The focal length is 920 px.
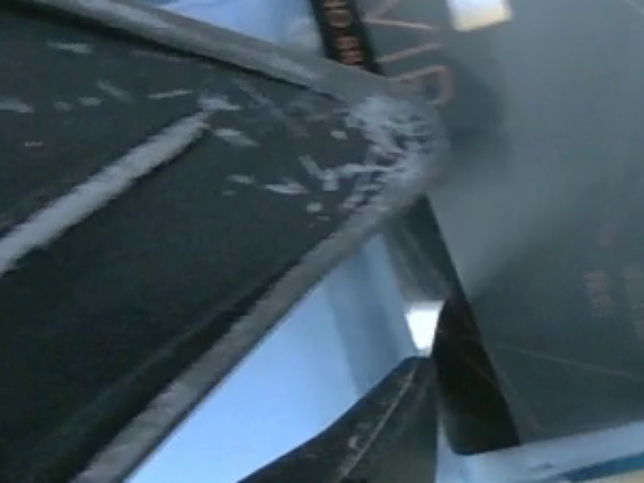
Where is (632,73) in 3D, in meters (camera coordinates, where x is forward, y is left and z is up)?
(0.138, -0.048, 0.027)

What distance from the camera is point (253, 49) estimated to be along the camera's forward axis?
0.115m

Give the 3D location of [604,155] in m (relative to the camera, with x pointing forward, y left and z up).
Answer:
(0.141, -0.044, 0.014)

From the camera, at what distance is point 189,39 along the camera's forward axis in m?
0.111

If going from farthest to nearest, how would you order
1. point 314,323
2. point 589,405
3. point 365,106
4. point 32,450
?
point 314,323 > point 589,405 > point 365,106 > point 32,450

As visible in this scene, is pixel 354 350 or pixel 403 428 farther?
pixel 354 350

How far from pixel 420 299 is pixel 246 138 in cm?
5.3

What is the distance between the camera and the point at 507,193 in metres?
0.147

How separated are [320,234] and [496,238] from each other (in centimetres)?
4.2

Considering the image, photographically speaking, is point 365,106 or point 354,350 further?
point 354,350

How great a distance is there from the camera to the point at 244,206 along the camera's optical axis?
11.4 centimetres

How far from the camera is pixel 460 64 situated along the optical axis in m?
0.147

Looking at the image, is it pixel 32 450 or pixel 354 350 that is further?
pixel 354 350

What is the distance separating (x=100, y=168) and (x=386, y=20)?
61mm

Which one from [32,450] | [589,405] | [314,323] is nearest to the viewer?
[32,450]

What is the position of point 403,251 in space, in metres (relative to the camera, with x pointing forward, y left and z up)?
(0.156, -0.014, -0.002)

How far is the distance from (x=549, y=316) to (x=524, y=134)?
0.030 m

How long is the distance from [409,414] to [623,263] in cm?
4.7

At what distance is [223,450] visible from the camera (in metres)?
0.179

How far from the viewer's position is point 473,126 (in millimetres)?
147

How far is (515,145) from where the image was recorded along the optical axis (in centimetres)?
14.5

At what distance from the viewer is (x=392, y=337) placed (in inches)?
6.33
